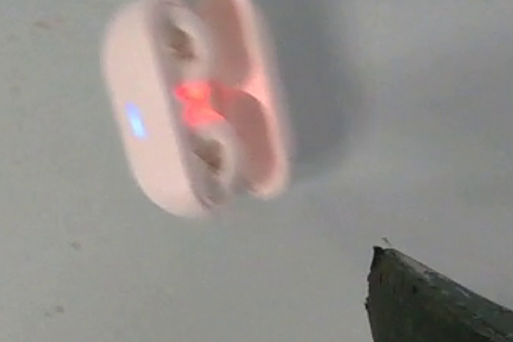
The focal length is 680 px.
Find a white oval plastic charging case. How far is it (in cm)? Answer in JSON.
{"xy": [189, 56], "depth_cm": 19.7}
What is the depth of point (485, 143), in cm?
21.1
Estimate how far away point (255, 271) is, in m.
0.230
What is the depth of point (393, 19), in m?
0.206
